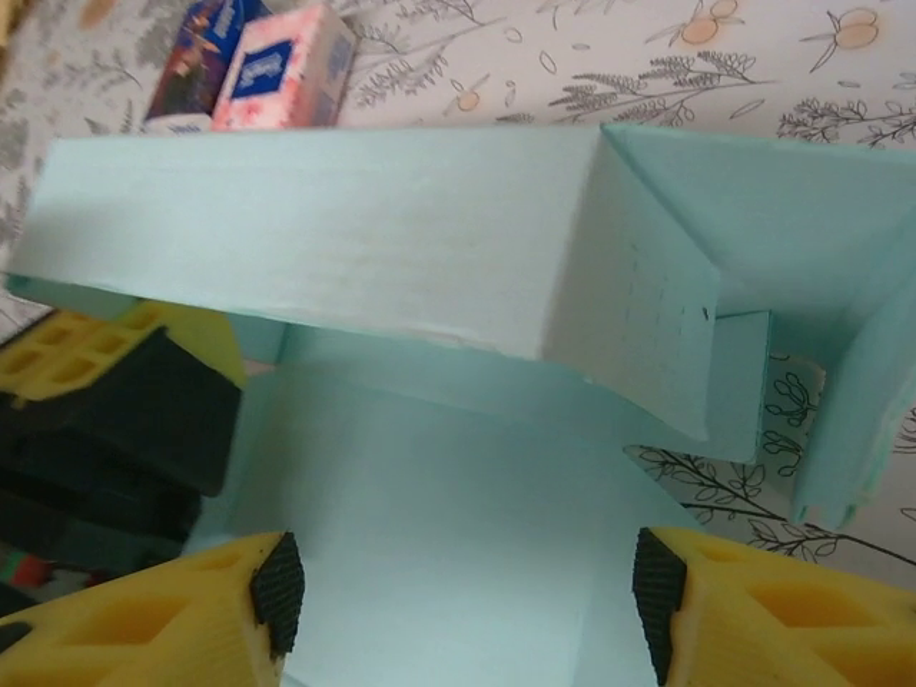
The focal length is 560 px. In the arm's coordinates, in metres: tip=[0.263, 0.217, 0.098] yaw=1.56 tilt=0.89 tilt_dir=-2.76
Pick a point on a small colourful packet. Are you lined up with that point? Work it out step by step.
Small colourful packet: at (294, 56)
Where the gripper would land if lowered straight down: (589, 552)
Gap right in the picture ≈ -0.100 m
Gap up in the picture ≈ 0.206 m
Picture right, in the arm's axes = (cos(yaw), sin(yaw)) = (cos(1.56), sin(1.56)) = (0.011, 1.000)
Picture up, in the arm's axes = (-sin(yaw), cos(yaw)) = (-1.000, 0.011)
Move = gap right × picture right + gap up × picture up = -0.100 × (0.011, 1.000) + 0.206 × (-1.000, 0.011) = (-0.207, -0.098) m
New position = tip + move = (0.263, 0.217) + (-0.207, -0.098) = (0.056, 0.119) m
Length of the move = √((-0.207)² + (-0.098)²) = 0.229 m
Lined up (within 0.02 m)? 0.229 ≥ 0.02, so no
